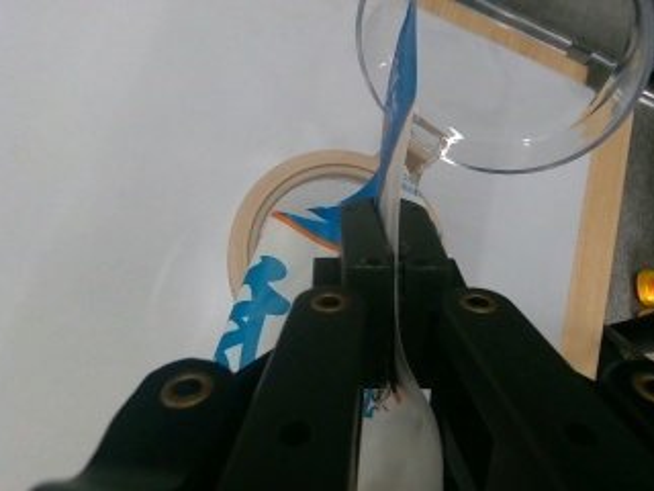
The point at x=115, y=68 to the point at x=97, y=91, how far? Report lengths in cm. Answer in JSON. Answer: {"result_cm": 1.7}
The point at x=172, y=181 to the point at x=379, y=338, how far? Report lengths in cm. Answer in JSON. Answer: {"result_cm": 19.3}
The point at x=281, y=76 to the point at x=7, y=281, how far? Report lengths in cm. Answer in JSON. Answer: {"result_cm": 18.4}
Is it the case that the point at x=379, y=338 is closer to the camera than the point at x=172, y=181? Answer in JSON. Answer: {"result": true}
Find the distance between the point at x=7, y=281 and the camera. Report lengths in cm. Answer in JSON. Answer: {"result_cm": 22.2}
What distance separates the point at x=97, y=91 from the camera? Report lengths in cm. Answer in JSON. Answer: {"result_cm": 25.0}
